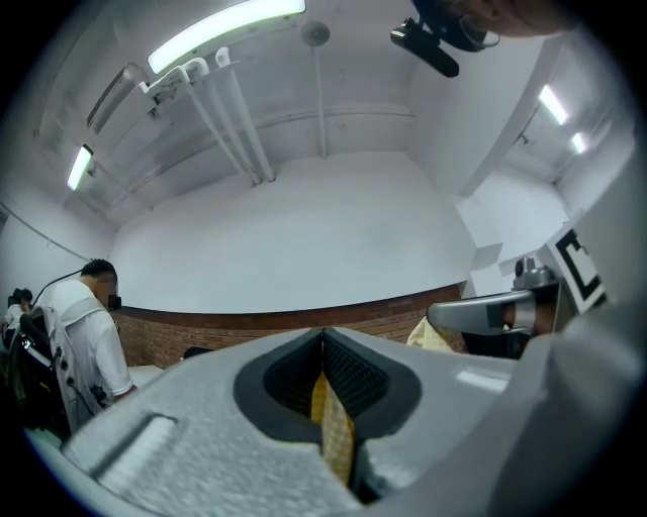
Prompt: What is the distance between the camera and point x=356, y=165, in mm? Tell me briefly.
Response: Along the camera's viewing axis, point x=356, y=165 is 1526 mm out.

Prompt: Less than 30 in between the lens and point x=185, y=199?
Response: no

